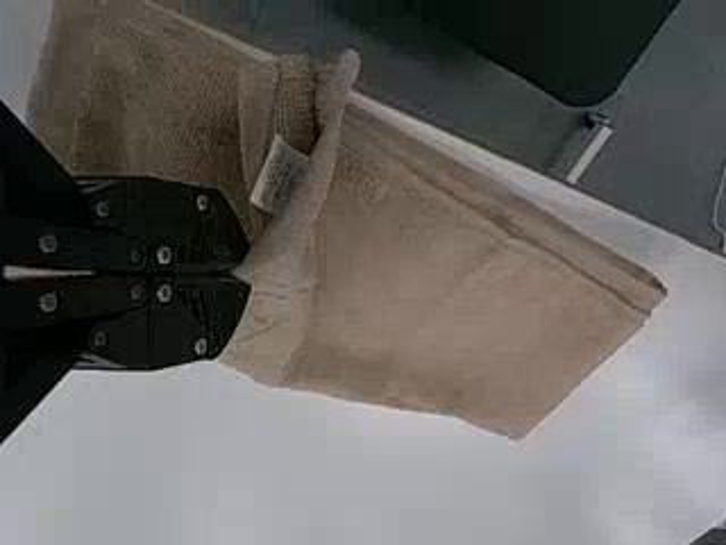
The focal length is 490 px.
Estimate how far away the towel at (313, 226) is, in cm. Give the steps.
Real span ≈ 40.6 cm
Edge pixels: (51, 33), (554, 405)
Apparent span = √((554 - 51)² + (405 - 33)²) = 626 px
Depth = focal length · real span / apparent span = 490 · 40.6 / 626 = 31.8 cm
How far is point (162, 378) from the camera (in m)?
0.337
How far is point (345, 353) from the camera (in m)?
0.333
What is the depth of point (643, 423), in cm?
55.3
